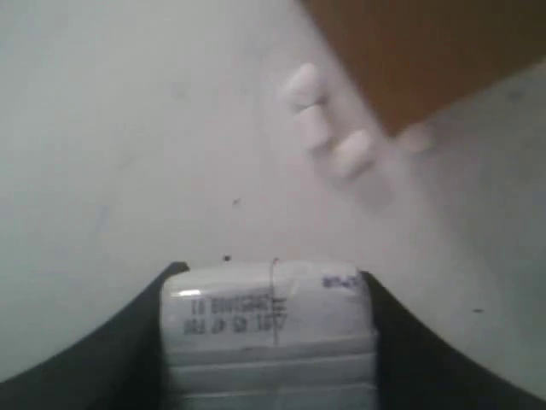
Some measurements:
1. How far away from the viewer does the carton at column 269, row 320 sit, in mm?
around 79mm
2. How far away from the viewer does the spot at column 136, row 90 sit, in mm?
around 331mm
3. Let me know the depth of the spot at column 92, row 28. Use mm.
around 333mm
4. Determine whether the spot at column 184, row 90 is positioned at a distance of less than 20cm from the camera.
no
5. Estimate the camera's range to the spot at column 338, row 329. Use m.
around 0.080m
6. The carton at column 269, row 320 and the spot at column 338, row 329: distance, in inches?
around 0.5in
